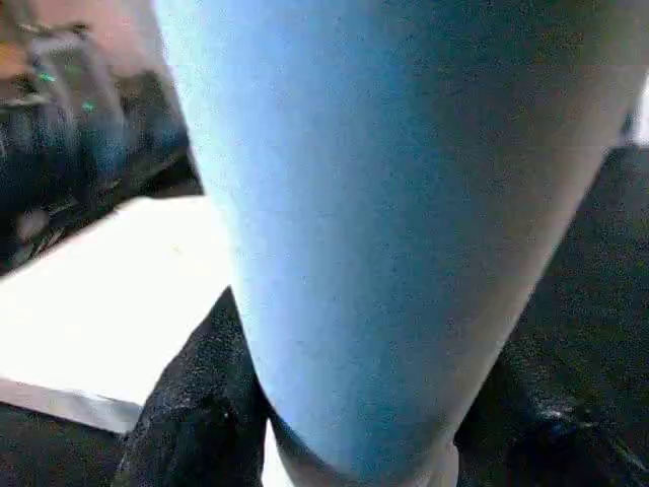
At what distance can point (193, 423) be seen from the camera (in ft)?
0.205

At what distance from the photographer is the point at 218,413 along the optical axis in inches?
2.59

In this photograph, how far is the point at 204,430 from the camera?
2.46 inches

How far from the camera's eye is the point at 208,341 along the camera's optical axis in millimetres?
78

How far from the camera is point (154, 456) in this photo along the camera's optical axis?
2.28 inches

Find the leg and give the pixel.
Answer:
(385, 233)

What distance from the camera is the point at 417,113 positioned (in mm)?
37

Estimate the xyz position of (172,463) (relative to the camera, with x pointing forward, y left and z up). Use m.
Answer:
(0.057, 0.022, -0.031)

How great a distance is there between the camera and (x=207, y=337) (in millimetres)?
80

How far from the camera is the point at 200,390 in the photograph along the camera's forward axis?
0.068 meters
